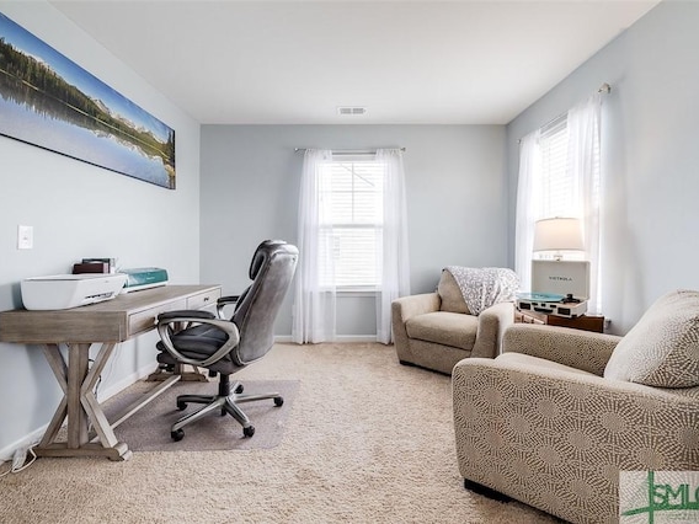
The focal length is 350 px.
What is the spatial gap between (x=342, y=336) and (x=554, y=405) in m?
2.94

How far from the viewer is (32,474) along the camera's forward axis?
167 cm

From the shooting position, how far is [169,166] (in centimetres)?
327

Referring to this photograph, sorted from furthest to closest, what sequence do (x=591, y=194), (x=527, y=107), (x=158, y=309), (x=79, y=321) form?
(x=527, y=107)
(x=591, y=194)
(x=158, y=309)
(x=79, y=321)

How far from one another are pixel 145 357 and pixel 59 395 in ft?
3.02

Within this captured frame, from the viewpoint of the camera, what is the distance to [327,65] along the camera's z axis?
2655 millimetres

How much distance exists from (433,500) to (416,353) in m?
1.68

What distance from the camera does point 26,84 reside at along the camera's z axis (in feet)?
6.01

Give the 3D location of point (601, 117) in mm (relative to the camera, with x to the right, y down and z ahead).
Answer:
(1763, -1013, 2409)

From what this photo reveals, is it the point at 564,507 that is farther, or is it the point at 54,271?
the point at 54,271

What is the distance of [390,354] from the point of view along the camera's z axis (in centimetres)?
354

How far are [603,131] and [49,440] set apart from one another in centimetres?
386

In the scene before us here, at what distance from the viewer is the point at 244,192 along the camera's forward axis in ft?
13.2

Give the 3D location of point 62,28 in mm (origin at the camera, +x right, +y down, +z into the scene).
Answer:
(-1739, -1412, 2104)

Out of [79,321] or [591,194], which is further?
[591,194]

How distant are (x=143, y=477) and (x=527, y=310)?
2489 mm

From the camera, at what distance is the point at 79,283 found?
1.71m

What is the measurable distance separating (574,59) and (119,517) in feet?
12.6

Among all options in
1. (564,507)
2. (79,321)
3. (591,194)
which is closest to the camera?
(564,507)

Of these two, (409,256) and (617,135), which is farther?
(409,256)

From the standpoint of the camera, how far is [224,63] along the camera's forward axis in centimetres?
264

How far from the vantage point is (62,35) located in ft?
6.90

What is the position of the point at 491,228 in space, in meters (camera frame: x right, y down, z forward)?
(1.65, -0.39, 4.01)
